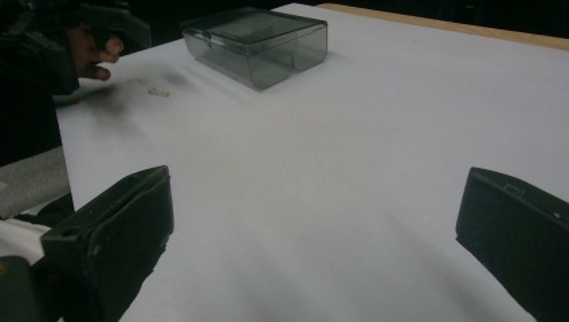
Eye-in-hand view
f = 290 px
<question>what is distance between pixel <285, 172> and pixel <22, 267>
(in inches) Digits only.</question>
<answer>7.1</answer>
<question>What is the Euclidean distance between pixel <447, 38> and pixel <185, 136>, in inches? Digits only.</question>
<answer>14.4</answer>
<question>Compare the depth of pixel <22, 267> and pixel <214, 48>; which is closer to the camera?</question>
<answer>pixel <22, 267></answer>
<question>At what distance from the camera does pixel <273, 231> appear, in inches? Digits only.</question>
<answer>7.4</answer>
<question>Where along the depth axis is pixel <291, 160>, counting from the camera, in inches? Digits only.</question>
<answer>9.4</answer>
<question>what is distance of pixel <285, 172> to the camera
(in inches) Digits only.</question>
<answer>9.0</answer>
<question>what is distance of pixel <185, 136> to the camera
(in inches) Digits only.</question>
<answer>11.4</answer>
